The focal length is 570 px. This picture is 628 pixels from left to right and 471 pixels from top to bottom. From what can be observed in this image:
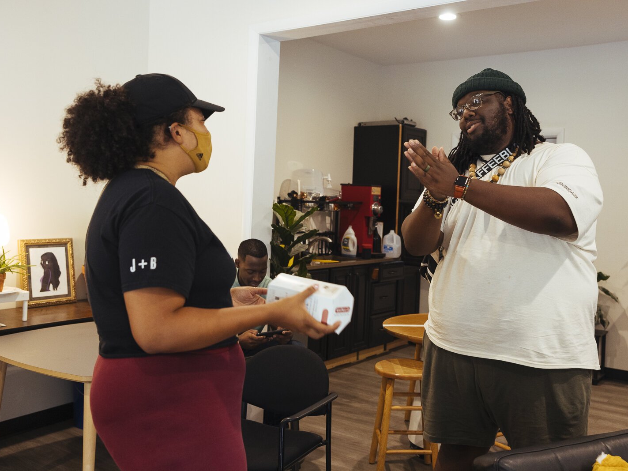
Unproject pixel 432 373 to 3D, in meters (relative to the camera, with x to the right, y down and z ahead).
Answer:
(0.38, 0.44, 1.81)

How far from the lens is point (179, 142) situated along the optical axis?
1.23 meters

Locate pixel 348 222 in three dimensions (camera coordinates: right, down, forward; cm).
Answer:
(34, -13, 571)

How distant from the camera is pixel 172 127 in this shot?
121 centimetres

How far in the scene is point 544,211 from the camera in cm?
147

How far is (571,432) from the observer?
1612 millimetres

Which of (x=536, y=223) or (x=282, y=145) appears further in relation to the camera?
(x=282, y=145)

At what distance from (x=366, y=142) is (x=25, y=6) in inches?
142

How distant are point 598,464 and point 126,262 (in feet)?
4.21

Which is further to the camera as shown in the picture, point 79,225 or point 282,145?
point 282,145

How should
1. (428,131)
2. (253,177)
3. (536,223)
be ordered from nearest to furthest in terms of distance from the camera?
(536,223) < (253,177) < (428,131)

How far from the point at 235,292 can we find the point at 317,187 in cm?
373

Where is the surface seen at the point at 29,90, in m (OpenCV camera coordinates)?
(-1.67, -0.85, 3.39)

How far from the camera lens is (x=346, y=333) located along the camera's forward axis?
514cm

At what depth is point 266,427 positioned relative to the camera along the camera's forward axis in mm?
2428

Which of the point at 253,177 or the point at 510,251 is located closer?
the point at 510,251

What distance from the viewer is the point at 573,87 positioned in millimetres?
5386

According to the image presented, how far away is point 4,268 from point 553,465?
2733 mm

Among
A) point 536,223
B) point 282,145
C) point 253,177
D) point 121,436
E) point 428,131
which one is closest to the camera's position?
point 121,436

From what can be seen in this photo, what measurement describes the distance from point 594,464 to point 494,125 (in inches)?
39.3

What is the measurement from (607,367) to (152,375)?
16.9 feet

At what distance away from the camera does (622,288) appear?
5.18 meters

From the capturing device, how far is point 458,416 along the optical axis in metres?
1.73
